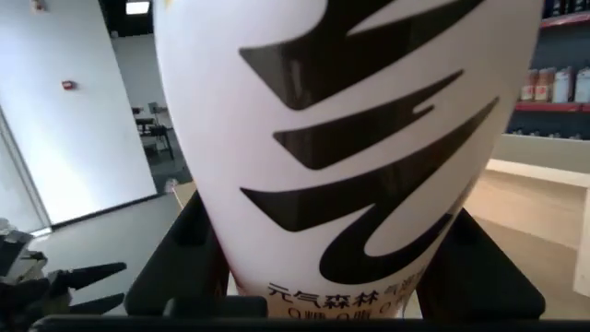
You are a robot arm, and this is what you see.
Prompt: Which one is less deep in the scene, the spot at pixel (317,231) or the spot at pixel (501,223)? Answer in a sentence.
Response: The spot at pixel (317,231) is nearer.

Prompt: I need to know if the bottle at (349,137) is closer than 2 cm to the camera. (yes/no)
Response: No.

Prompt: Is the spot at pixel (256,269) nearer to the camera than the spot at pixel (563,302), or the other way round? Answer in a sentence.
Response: The nearer one is the spot at pixel (256,269).

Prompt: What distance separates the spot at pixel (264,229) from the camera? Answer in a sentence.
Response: That's 6.2 cm.

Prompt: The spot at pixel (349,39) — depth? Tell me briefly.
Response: Roughly 4.2 cm.

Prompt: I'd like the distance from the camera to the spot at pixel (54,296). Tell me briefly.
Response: About 43.2 cm.

